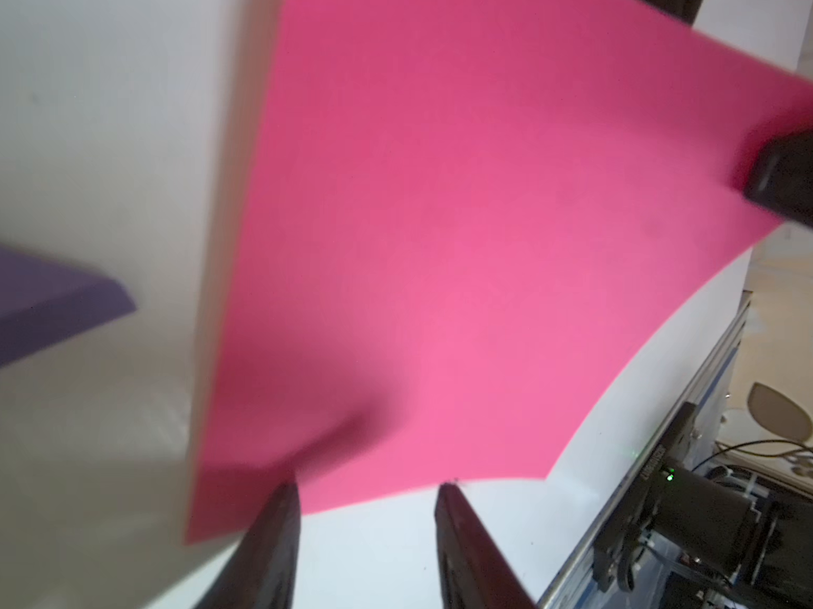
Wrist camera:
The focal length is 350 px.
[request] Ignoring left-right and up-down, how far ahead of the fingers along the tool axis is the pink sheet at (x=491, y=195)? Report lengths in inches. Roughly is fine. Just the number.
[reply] 1
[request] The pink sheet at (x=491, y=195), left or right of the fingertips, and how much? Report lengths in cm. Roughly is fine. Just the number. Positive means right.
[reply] +3
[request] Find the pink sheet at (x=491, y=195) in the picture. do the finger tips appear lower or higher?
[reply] lower
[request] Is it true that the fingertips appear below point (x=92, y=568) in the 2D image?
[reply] no
